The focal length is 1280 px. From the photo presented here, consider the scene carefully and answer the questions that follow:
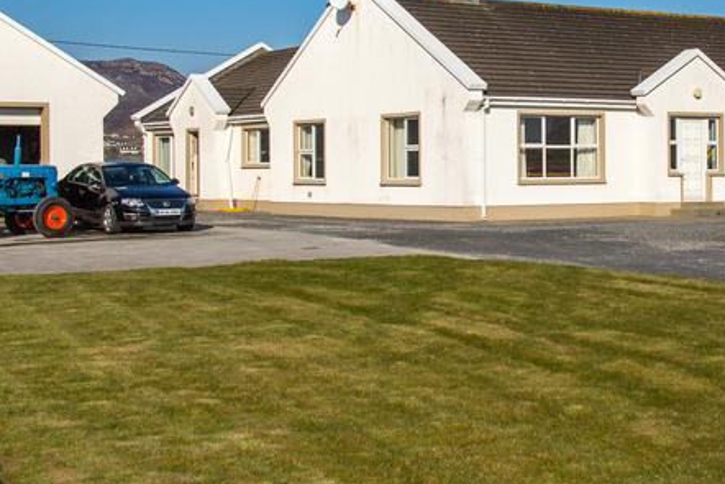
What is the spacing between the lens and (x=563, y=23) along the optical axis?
36038mm

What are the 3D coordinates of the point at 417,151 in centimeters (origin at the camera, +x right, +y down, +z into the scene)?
(143, -234, 3314)

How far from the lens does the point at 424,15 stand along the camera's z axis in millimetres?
33751

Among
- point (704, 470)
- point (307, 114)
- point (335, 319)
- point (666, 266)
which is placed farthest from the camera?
point (307, 114)

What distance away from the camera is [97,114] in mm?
30934

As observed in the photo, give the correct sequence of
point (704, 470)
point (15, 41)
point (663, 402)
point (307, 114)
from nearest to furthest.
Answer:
point (704, 470) → point (663, 402) → point (15, 41) → point (307, 114)

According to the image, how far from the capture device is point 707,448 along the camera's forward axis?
24.6 ft

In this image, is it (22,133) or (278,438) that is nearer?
(278,438)

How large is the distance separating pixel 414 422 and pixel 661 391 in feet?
6.13

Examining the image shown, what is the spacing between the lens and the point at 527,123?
3173 centimetres

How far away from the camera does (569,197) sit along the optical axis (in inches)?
1263

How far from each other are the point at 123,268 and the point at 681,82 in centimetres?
1928

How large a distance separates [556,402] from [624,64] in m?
26.9

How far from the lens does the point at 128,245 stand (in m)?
23.6

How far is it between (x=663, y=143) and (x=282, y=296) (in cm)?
2065

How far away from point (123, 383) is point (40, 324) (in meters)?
3.35

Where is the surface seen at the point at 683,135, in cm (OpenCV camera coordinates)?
(855, -283, 3339)

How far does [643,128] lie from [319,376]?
2457cm

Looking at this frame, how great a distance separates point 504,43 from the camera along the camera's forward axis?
33612 millimetres

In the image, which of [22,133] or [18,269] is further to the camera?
[22,133]

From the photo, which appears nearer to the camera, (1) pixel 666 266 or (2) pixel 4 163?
(1) pixel 666 266

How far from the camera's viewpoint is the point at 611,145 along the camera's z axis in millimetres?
32567

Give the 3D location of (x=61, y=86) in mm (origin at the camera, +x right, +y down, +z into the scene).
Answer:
(-7002, -3678, 30622)
